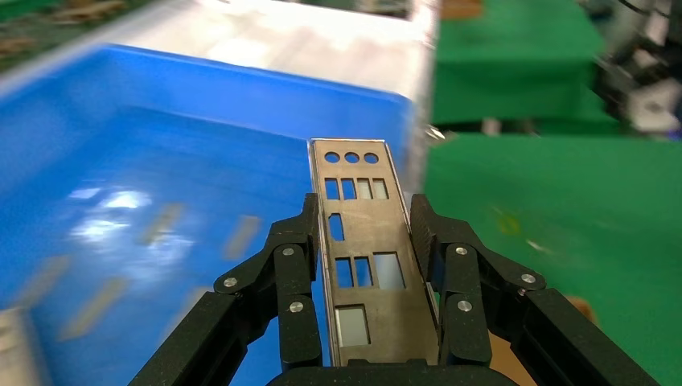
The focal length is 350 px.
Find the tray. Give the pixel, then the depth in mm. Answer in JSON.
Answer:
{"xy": [120, 176], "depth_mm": 316}

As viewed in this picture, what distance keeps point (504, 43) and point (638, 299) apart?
988mm

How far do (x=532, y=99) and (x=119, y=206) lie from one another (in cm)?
131.9

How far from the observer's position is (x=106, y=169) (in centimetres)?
32.2

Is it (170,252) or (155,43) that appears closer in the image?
(170,252)

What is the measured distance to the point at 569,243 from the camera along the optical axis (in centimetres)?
59.4

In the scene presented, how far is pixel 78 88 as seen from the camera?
33.1 cm

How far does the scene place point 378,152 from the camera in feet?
0.634

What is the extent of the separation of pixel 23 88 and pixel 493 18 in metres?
1.553

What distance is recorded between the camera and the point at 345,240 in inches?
6.15

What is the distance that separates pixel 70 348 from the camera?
8.32 inches

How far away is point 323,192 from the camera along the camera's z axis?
17.1 centimetres

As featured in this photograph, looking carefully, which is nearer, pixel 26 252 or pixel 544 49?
pixel 26 252

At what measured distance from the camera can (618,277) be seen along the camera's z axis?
0.539 metres

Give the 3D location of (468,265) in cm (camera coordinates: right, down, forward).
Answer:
(4.0, 2.2, 11.0)

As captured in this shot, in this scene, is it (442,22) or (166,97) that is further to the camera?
(442,22)

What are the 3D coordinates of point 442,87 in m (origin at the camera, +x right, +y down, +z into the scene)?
(0.367, -0.400, 1.269)

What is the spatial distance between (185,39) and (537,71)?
111.7 cm
